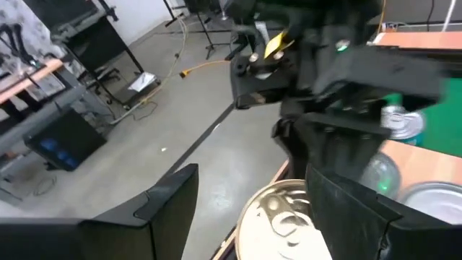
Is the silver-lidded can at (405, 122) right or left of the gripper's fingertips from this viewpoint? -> Right
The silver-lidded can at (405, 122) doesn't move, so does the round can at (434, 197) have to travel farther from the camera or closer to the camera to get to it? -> Farther
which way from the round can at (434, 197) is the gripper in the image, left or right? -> Left
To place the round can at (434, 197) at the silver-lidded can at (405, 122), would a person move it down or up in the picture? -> Up
